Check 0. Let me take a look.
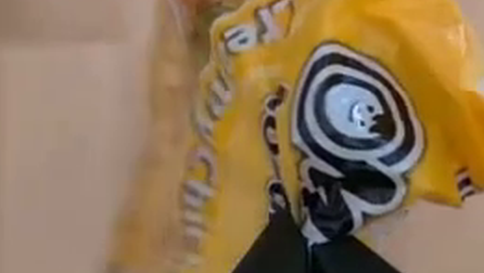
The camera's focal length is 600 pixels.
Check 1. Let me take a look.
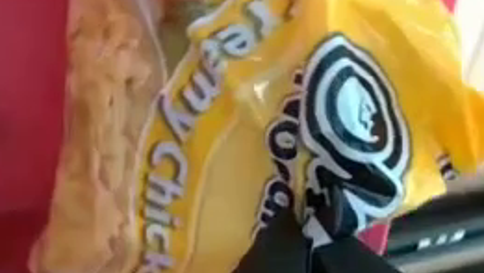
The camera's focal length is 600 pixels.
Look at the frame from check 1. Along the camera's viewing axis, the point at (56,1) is 16.7cm out.
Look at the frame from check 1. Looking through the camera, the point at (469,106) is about 9.5cm away.
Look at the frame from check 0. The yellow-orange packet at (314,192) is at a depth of 9.6cm.
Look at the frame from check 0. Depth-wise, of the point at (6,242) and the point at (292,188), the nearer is the point at (292,188).
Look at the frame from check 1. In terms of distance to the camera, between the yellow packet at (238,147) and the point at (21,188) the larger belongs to the point at (21,188).
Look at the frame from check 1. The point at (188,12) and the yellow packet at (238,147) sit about 2.9cm from each other.
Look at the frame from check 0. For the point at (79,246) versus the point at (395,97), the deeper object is the point at (79,246).
